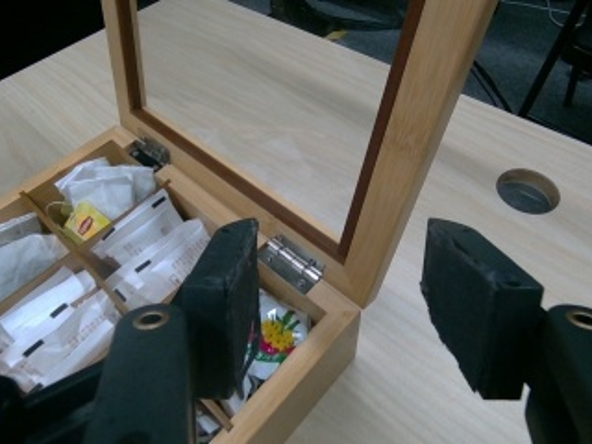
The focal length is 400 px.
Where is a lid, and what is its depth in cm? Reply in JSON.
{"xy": [444, 26], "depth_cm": 12.3}
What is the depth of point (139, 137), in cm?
28.7
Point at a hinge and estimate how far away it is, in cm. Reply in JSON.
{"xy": [285, 258], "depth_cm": 22.3}
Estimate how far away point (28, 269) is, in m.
0.24
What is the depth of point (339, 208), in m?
0.22
